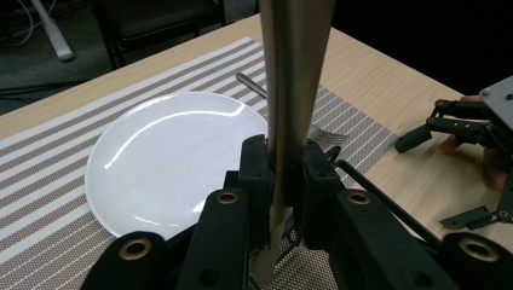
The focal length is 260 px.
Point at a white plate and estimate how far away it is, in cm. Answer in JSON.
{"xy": [166, 151], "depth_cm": 29.7}
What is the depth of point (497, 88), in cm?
21.0
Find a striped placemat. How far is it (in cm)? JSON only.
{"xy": [56, 239], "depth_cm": 23.7}
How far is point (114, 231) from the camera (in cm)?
22.6
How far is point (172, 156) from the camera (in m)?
0.29
